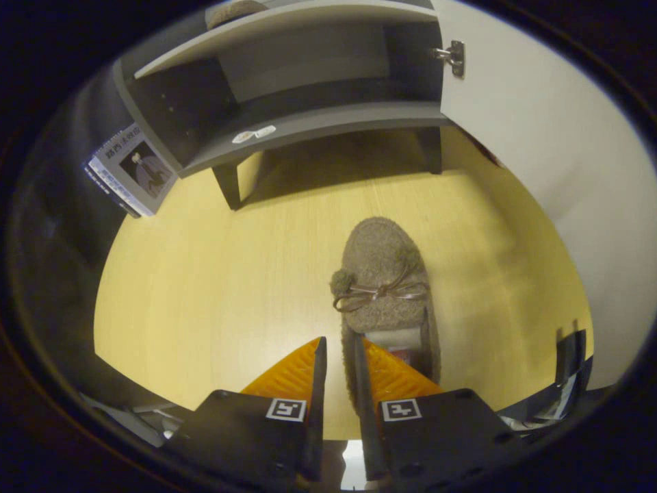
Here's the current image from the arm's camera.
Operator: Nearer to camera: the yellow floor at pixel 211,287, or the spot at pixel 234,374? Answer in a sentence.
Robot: Comparing how far the yellow floor at pixel 211,287 and the spot at pixel 234,374 are from the camera, the nearer is the spot at pixel 234,374.
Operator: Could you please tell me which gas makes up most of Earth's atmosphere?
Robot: Nitrogen.
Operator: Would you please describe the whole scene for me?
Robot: A wide-angle view shows a gripper with orange fingers above a light yellowish wood-look surface, with a fuzzy brown slipper by its fingertips. Behind it stands a grey cabinet on short legs with its white door open, and another brown fuzzy item is partly visible on top. A book or box with a picture on its front is to the left.
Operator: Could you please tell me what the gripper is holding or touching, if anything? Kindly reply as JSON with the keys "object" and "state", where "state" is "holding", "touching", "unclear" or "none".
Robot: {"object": "fuzzy brown slipper", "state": "unclear"}
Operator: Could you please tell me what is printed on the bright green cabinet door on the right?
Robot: The door is white, with no visible print.
